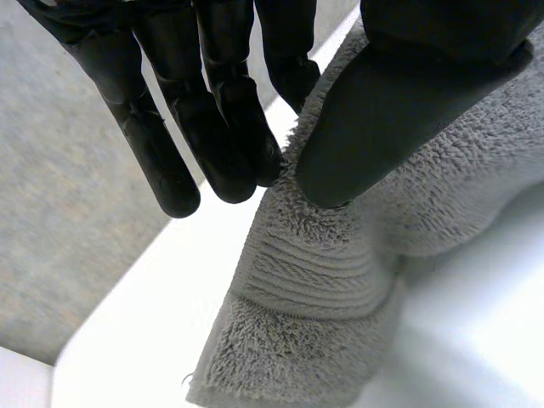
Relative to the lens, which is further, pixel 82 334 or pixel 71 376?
pixel 82 334

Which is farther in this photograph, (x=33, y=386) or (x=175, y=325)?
(x=33, y=386)

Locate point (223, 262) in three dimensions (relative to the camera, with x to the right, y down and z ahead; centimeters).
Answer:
(-7.2, 8.2, 49.5)

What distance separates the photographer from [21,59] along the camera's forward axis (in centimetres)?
53.0

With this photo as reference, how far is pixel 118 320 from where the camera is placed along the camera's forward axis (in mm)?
570

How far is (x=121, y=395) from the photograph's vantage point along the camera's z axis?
43.6 cm

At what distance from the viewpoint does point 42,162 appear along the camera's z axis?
570mm

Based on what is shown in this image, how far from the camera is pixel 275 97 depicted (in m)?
0.772

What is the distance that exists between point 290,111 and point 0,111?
19.66 inches

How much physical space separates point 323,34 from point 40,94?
2.021ft

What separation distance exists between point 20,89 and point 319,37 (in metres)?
0.624

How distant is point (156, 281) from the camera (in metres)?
0.577

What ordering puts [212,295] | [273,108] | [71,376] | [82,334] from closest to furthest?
[212,295] < [71,376] < [82,334] < [273,108]

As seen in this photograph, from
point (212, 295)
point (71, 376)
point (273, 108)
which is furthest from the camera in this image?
point (273, 108)

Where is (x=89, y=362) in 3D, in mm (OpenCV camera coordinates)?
(-300, 255, 541)

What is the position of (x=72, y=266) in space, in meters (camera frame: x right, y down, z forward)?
(-0.380, 0.113, 0.628)

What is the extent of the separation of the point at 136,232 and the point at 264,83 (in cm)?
42.7

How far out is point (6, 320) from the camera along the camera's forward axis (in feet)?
1.943

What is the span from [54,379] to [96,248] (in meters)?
0.235

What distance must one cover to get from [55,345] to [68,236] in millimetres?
218

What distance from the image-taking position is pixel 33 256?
59.3 centimetres

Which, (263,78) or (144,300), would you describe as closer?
(144,300)

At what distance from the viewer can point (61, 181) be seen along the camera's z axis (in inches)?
23.27
